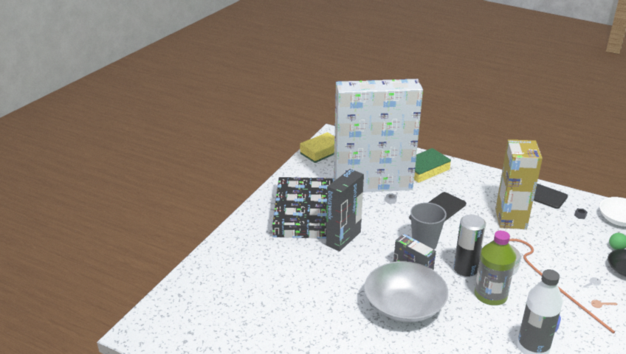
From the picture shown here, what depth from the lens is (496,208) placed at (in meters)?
1.74

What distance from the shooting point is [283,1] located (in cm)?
471.6

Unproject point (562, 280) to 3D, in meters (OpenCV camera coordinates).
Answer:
(0.531, 0.221, 1.539)

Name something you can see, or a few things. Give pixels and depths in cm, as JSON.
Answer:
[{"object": "bottle", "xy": [541, 315], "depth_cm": 129.8}]

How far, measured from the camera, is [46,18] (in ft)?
11.35

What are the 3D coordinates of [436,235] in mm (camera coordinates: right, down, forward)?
(273, 129, 1591)

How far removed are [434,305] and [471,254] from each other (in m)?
0.14

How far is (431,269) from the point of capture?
149.8 cm

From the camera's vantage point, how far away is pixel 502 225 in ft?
5.53

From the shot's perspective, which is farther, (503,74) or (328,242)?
(503,74)

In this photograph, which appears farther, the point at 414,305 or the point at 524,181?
the point at 524,181

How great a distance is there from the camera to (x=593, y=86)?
12.150 ft

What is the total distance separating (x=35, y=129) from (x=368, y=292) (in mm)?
2358

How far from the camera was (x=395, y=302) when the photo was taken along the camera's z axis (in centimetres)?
147.4

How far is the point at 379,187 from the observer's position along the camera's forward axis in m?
1.81

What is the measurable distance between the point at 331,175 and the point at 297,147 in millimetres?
1321

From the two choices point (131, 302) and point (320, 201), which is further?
point (131, 302)

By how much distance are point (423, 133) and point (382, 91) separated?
167.7 cm
